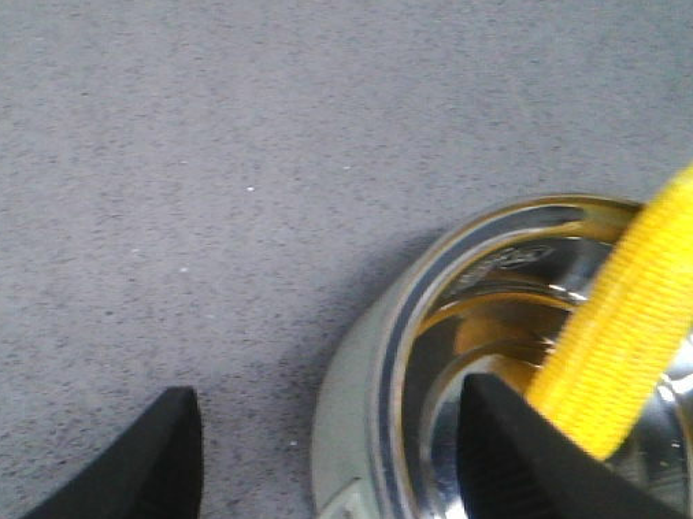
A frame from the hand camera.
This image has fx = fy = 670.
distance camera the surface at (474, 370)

40.2 centimetres.

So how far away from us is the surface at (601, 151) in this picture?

55.3 centimetres.

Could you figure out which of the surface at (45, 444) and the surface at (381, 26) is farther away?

The surface at (381, 26).

